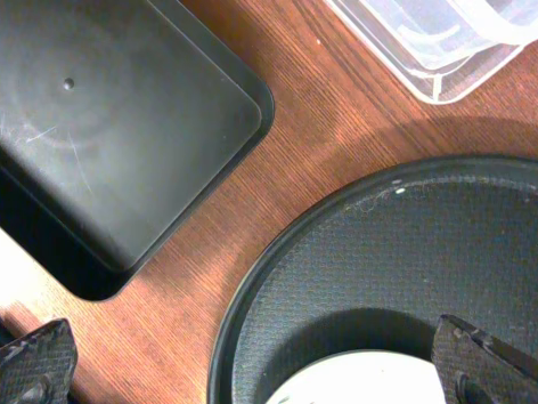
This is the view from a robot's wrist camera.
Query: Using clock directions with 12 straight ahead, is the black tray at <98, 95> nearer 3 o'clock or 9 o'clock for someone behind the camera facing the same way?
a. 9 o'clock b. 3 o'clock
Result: a. 9 o'clock
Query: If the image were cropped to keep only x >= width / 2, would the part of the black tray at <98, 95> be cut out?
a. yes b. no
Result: a. yes
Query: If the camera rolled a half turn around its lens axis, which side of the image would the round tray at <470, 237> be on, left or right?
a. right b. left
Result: b. left
